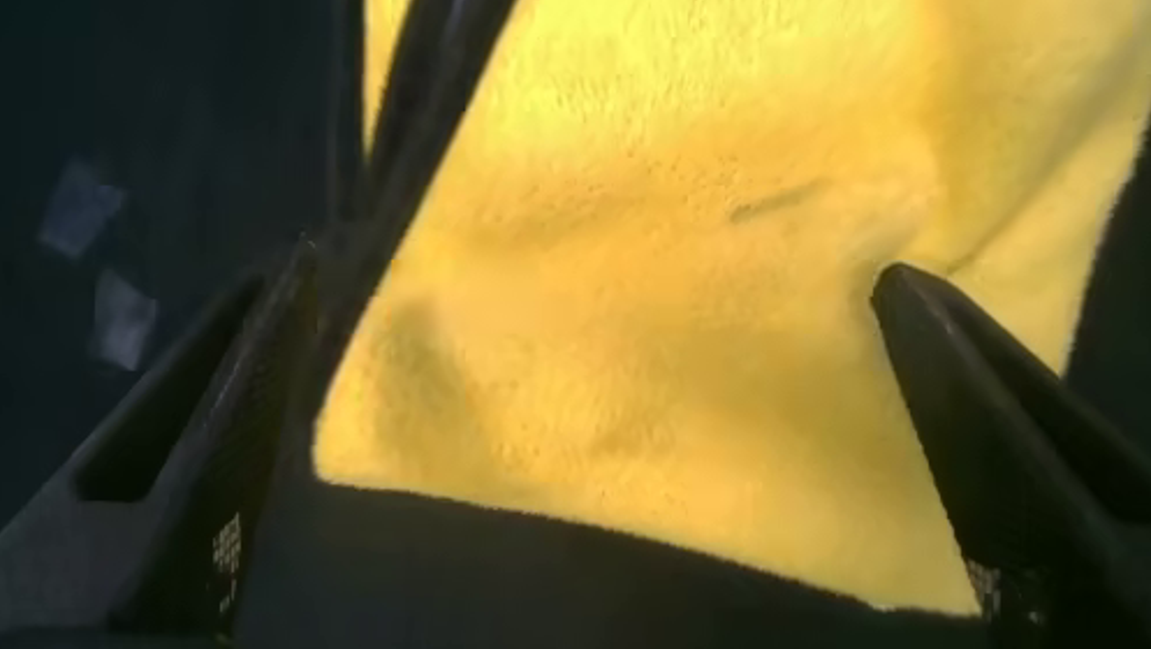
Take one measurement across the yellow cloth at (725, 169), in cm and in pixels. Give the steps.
Actual size ≈ 11.8 cm
Opposite edges: (481, 83), (1080, 294)
Apparent size = sqrt((1080 - 481)^2 + (294 - 83)^2) = 635 px
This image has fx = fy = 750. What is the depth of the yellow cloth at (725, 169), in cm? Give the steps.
Depth = focal length * actual size / apparent size = 750 * 11.8 / 635 = 13.9 cm
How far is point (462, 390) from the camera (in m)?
0.144
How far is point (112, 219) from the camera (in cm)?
22.5
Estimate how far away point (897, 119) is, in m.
0.133
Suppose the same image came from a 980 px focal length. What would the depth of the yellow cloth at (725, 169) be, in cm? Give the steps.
Depth = focal length * actual size / apparent size = 980 * 11.8 / 635 = 18.2 cm
